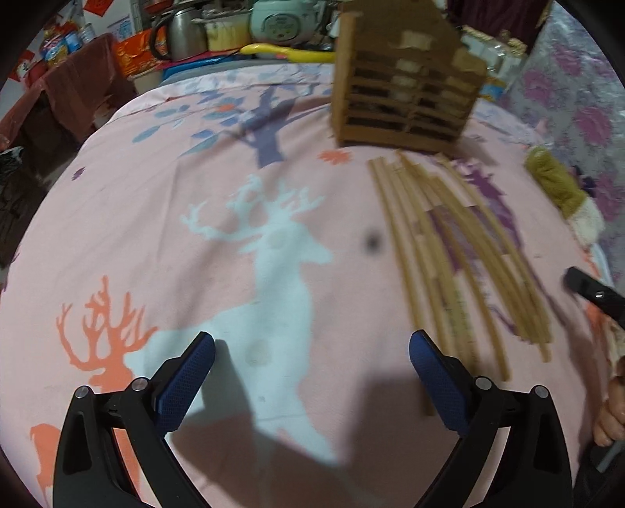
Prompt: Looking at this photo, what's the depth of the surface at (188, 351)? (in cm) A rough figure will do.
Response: Approx. 9 centimetres.

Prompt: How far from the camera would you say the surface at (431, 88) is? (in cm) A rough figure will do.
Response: Approx. 16 centimetres.

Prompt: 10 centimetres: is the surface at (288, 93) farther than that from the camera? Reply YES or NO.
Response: YES.

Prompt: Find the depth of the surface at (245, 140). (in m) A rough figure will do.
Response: Approx. 0.20 metres.

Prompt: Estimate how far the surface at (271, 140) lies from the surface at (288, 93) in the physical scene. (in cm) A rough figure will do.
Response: Approx. 15 centimetres.

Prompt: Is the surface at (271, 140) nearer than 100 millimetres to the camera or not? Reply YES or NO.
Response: NO.

